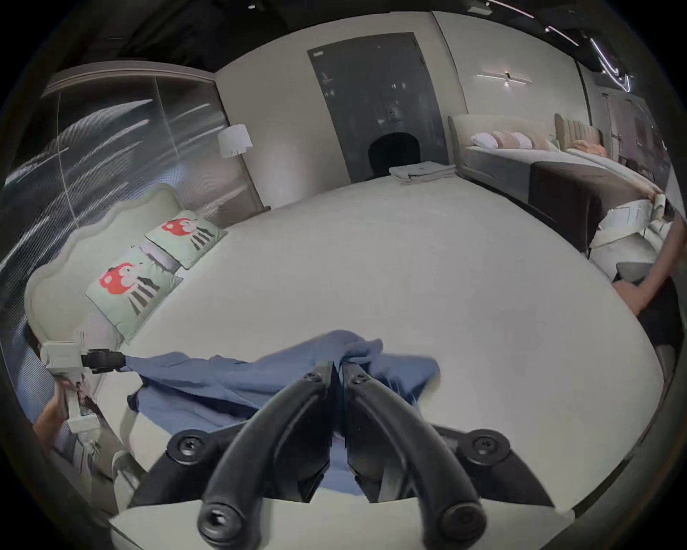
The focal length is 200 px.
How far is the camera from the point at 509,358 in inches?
7.26

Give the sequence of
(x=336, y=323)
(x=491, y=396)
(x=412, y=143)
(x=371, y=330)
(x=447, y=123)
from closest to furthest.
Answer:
1. (x=491, y=396)
2. (x=371, y=330)
3. (x=336, y=323)
4. (x=412, y=143)
5. (x=447, y=123)

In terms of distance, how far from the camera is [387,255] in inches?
17.37

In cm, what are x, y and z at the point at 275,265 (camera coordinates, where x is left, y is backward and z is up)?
(19.8, -57.3, 3.2)

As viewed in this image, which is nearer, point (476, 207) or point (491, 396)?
point (491, 396)

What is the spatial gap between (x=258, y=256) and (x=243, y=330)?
35.9 centimetres

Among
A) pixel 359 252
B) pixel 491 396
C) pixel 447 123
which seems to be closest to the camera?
pixel 491 396

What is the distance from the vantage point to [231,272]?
2.110 feet

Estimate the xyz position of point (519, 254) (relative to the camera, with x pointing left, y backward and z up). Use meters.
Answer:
(-0.361, -0.313, 0.044)

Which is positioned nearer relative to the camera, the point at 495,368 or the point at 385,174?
the point at 495,368

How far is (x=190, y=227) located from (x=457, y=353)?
141.1cm

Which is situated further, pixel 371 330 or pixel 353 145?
pixel 353 145

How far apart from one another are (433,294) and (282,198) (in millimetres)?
2934

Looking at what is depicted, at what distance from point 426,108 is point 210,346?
3172 millimetres

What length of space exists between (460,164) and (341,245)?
2736 millimetres

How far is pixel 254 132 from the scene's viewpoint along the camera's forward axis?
2203 millimetres

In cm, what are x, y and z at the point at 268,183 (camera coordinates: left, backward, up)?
(110.2, -265.2, 134.6)

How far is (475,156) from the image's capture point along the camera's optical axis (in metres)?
1.791

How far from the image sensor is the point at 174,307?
0.591 metres

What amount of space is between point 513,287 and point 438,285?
0.136 meters

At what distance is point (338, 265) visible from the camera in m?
0.469

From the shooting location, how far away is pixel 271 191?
8.913 ft

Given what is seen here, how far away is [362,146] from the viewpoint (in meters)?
2.354
